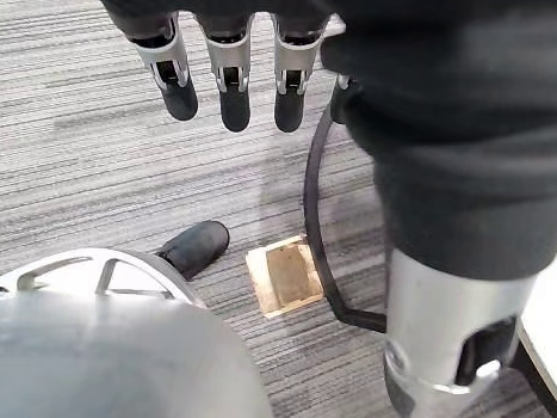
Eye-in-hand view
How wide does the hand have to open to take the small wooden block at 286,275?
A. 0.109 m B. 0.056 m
A.
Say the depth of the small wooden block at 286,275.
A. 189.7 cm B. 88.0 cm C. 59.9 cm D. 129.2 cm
C.
